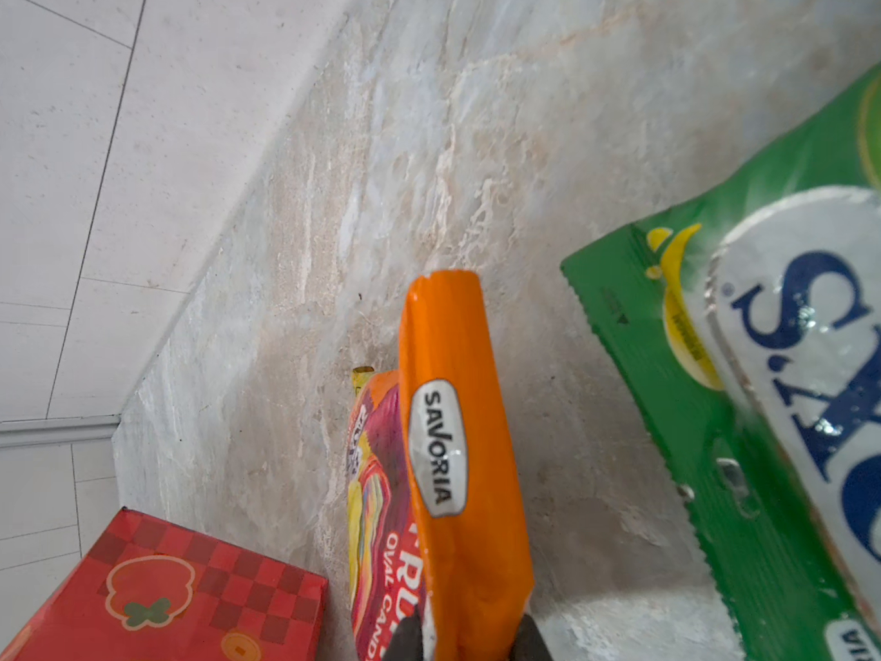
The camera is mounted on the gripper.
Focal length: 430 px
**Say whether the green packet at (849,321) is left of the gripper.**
No

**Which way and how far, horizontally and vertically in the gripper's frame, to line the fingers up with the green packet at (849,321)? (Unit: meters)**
0.069 meters to the right, then 0.064 meters up

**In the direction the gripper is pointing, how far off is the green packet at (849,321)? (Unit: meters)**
Around 0.011 meters

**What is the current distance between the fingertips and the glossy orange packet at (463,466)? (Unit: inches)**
Around 1.6 inches

